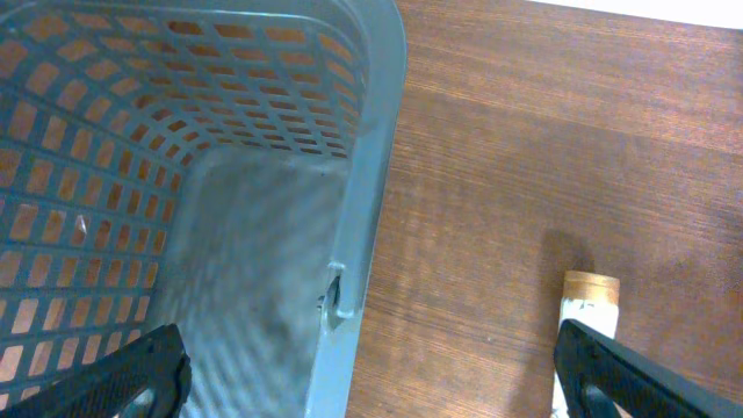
finger-to-grey plastic shopping basket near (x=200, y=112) gap: 33.6 cm
